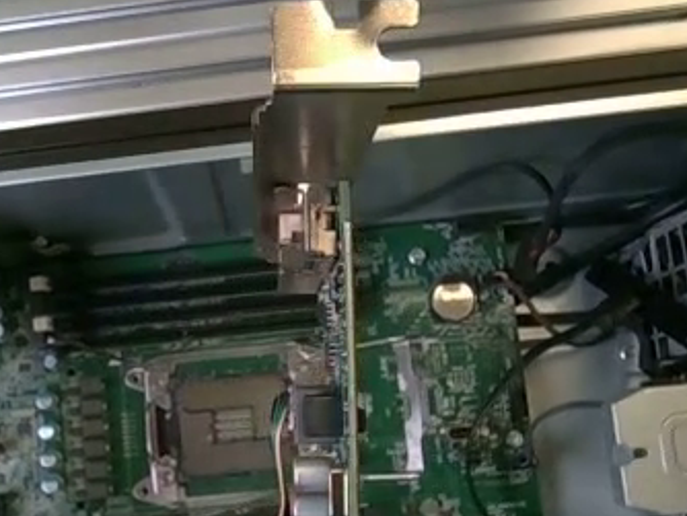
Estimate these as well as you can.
what depth is the surface at (389, 142) at
Round it.
0.28 m
How far back from the lens is the square CPU socket near (212, 428)? Round it.
0.39 m
how much further back is the surface at (428, 258) compared to the surface at (529, 165)
Round it.
0.09 m
Checking: how far is the surface at (387, 142) from my camera right now? Round it.
0.28 m
The surface at (463, 27) or the surface at (367, 416), farther from camera?
the surface at (463, 27)
Estimate, in the real 3D scene, the distance from the square CPU socket near (212, 428) to the surface at (463, 27). Round it.
0.25 m
